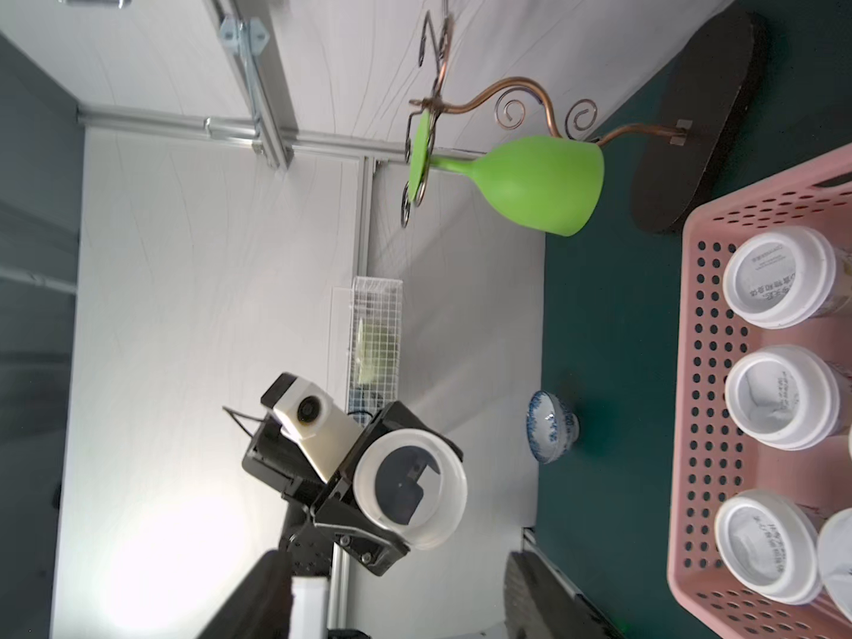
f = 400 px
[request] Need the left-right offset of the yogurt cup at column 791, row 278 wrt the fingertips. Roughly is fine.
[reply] right 281 mm
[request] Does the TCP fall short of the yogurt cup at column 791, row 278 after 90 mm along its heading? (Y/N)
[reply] Y
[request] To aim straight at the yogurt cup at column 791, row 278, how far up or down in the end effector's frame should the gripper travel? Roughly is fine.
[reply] up 3 mm
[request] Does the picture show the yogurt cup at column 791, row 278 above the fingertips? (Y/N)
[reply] Y
